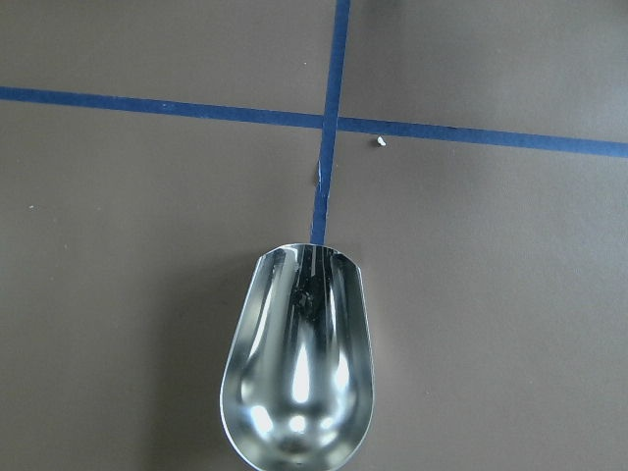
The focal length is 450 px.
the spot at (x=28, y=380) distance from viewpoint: 33.5cm
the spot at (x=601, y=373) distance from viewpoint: 31.7cm
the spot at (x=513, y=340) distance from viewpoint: 32.0cm
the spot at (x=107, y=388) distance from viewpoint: 33.2cm
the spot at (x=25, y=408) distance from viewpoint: 33.5cm
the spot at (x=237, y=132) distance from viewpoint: 33.2cm
